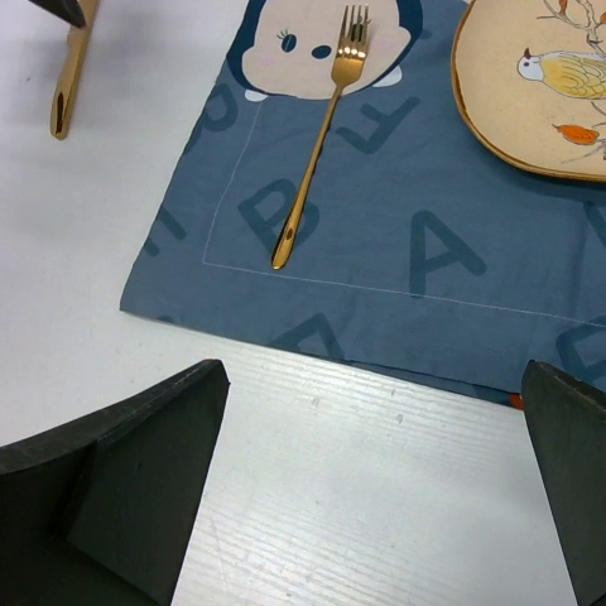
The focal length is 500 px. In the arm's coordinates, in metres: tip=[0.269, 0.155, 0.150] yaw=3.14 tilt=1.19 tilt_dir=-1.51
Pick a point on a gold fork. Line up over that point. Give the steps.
Gold fork: at (350, 58)
Spot straight below the gripper: (418, 419)
Offset right in the image ~ -0.041 m
Offset up in the image ~ 0.268 m
Image right, in the arm's axes = (cos(yaw), sin(yaw)) = (cos(3.14), sin(3.14)) = (-1.000, 0.002)
Image up, in the arm's axes = (-sin(yaw), cos(yaw)) = (-0.002, -1.000)
Move = offset right * image right + offset up * image up = -0.041 * (-1.000, 0.002) + 0.268 * (-0.002, -1.000) = (0.040, -0.268) m
Goal = tip + move = (0.269, 0.155) + (0.040, -0.268) = (0.309, -0.113) m
Length of the move = sqrt(0.040**2 + (-0.268)**2) = 0.271 m
Already lined up (within 0.02 m)? 0.271 >= 0.02, so no
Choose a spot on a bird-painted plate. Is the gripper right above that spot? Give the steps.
Bird-painted plate: at (602, 89)
Spot straight below the gripper: (418, 419)
Offset right in the image ~ 0.131 m
Offset up in the image ~ 0.208 m
Image right, in the arm's axes = (cos(yaw), sin(yaw)) = (cos(3.14), sin(3.14)) = (-1.000, 0.002)
Image up, in the arm's axes = (-sin(yaw), cos(yaw)) = (-0.002, -1.000)
Move = offset right * image right + offset up * image up = 0.131 * (-1.000, 0.002) + 0.208 * (-0.002, -1.000) = (-0.131, -0.208) m
Goal = tip + move = (0.269, 0.155) + (-0.131, -0.208) = (0.138, -0.053) m
Length of the move = sqrt((-0.131)**2 + (-0.208)**2) = 0.246 m
Lined up (within 0.02 m)? 0.246 >= 0.02, so no
